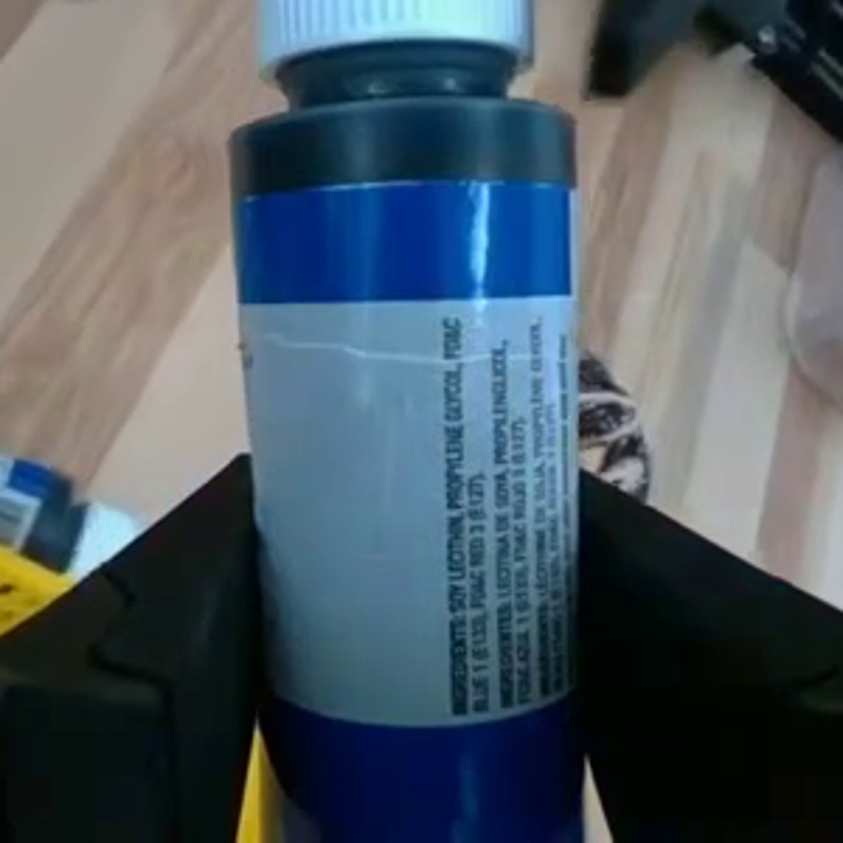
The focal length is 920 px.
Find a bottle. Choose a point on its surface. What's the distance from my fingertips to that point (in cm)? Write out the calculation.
Where the fingertips would meet: pixel (408, 497), depth ≈ 10.9 cm
Bottle: pixel (406, 366), depth ≈ 7.7 cm
Ahead = object depth - fingertip depth = 7.7 - 10.9 = -3.2 cm
Right of the fingertips ≈ -0.3 cm
Down from the fingertips ≈ -1.6 cm
Distance = sqrt(ahead^2 + right^2 + down^2) = sqrt((-3.2)^2 + (-0.3)^2 + (-1.6)^2) = 3.6 cm
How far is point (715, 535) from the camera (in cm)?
38.6
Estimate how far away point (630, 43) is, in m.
0.082
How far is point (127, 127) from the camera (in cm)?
30.7
